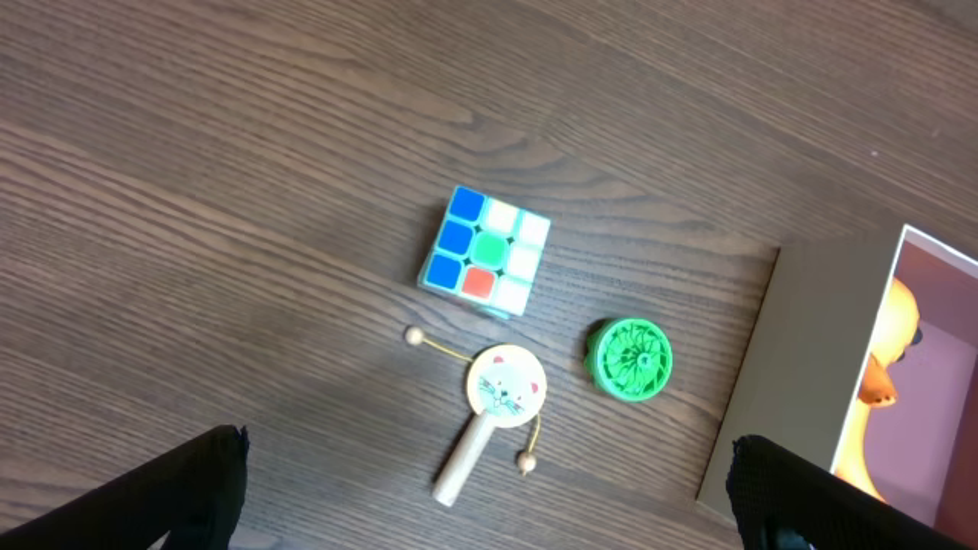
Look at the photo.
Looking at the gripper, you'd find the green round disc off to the right in this shot.
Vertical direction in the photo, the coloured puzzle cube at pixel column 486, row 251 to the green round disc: down.
